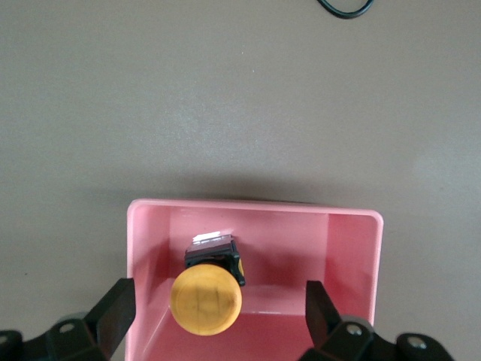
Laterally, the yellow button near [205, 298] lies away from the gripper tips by 0.9 cm to the left.
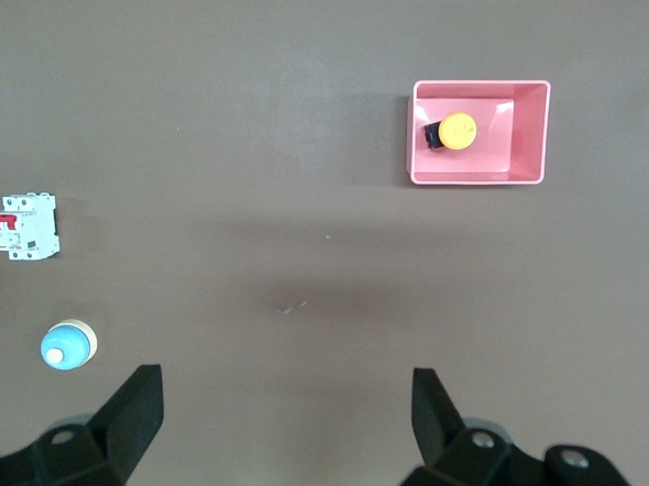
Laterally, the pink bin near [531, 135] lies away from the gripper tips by 25.1 cm to the right.
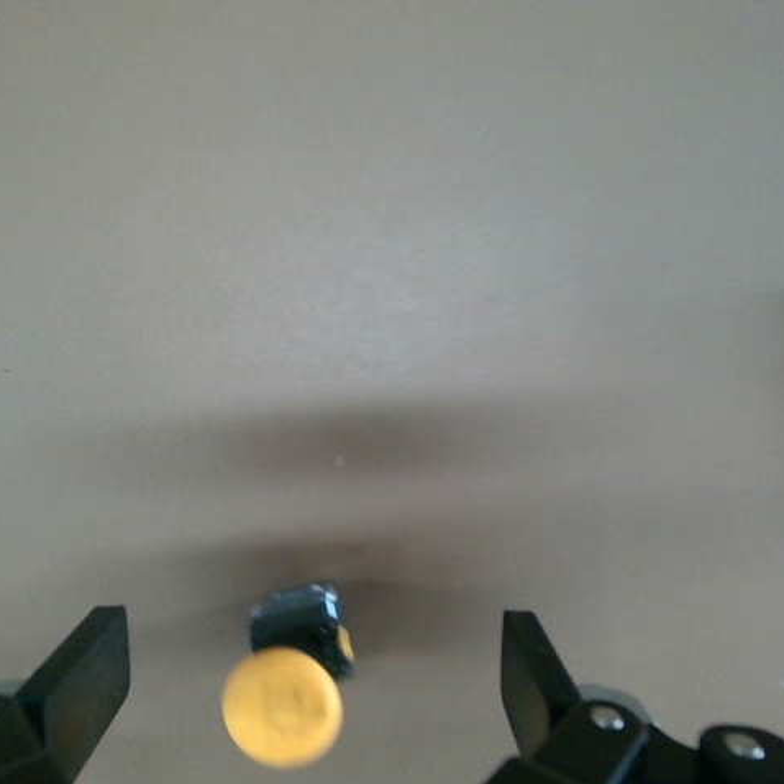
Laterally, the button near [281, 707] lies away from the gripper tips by 1.6 cm to the left.
